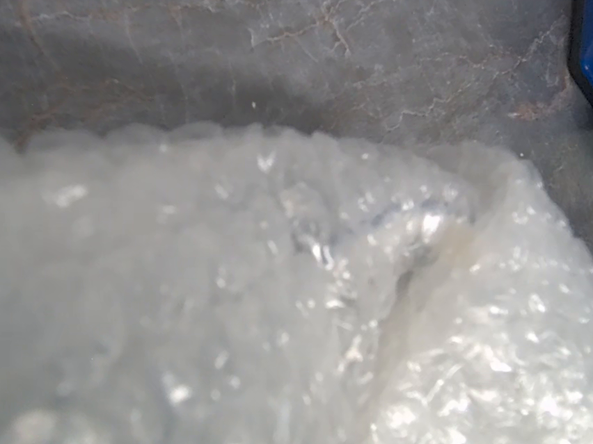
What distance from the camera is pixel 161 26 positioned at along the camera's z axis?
13.5cm

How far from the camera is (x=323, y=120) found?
174 mm

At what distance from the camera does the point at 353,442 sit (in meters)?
0.105

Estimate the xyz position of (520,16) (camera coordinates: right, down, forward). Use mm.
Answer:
(134, -117, 307)

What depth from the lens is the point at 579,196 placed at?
1.035 ft

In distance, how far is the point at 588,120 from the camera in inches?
13.75

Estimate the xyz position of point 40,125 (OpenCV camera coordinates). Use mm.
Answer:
(-63, -22, 108)

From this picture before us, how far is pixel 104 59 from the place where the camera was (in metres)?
0.122

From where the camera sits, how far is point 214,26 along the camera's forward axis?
14.8 cm

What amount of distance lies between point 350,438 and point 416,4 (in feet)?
0.633

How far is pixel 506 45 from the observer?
11.24 inches

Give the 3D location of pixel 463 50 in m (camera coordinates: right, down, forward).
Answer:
(0.083, -0.082, 0.252)

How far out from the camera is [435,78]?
229 mm
